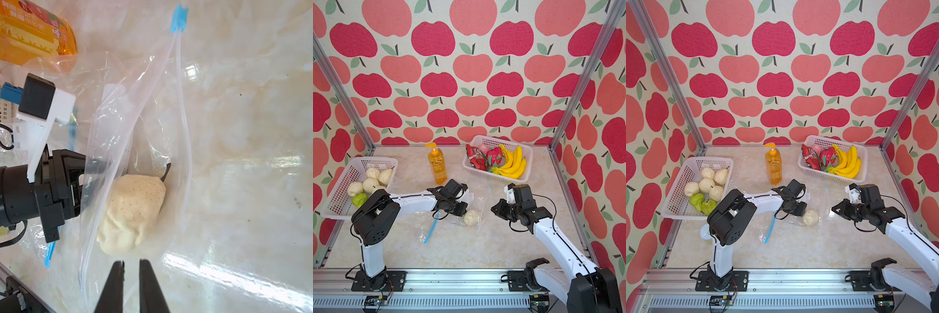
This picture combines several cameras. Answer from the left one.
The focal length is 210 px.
The TCP must translate sideways to align with the blue slider at x=178, y=18, by five centimetres to the right.
The camera sees the blue slider at x=178, y=18 at a depth of twenty-two centimetres.
